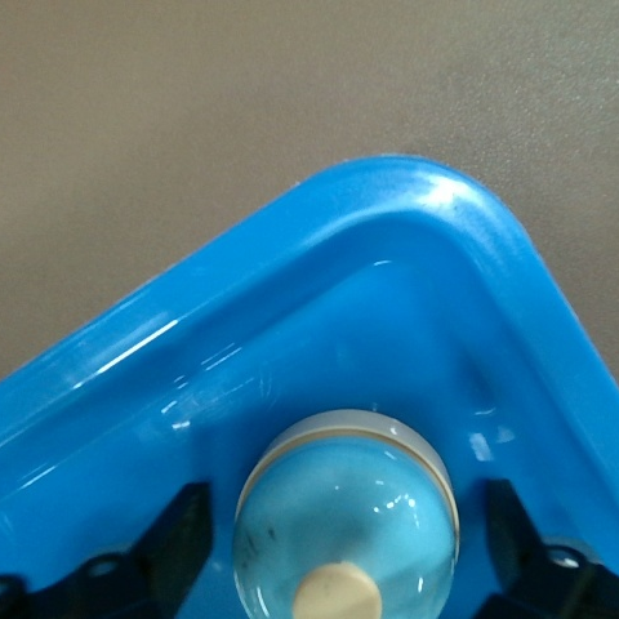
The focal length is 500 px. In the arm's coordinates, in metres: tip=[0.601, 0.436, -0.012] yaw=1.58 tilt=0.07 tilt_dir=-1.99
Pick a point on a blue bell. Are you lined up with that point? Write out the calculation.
Blue bell: pixel (346, 517)
Spot straight below the gripper: (347, 493)
Offset right in the picture ~ 0.005 m
Offset up in the picture ~ 0.015 m, after correcting for the viewing angle (in raw pixels, the point is below the landing spot)
Picture right, in the arm's axes = (cos(yaw), sin(yaw)) = (cos(1.58), sin(1.58)) = (-0.009, 1.000)
Picture up, in the arm's axes = (-sin(yaw), cos(yaw)) = (-1.000, -0.009)
Move = offset right * picture right + offset up * picture up = 0.005 * (-0.009, 1.000) + 0.015 * (-1.000, -0.009) = (-0.015, 0.005) m
Goal = tip + move = (0.601, 0.436) + (-0.015, 0.005) = (0.586, 0.441) m
Distance to move = sqrt((-0.015)**2 + 0.005**2) = 0.016 m
Lined up (within 0.02 m)? 0.016 < 0.02, so yes
